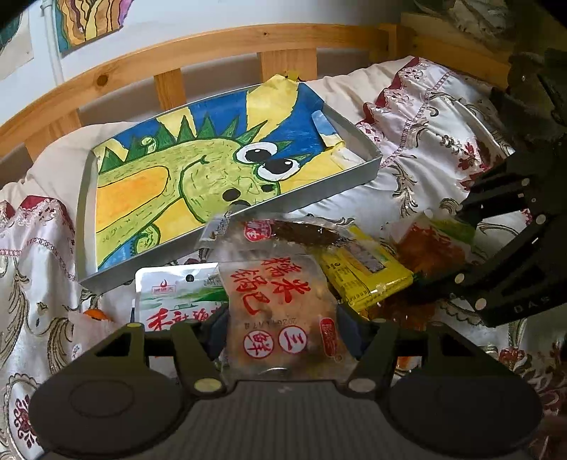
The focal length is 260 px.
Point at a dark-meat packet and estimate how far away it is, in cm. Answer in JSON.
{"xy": [305, 232], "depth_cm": 21.4}
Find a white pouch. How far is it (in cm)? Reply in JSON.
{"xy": [169, 301], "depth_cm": 18.8}
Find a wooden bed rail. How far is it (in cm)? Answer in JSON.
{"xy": [217, 44], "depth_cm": 32.5}
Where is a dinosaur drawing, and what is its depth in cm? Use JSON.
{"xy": [198, 170], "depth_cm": 31.1}
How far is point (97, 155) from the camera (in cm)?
31.8
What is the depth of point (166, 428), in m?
0.041
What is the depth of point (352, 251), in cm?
19.7
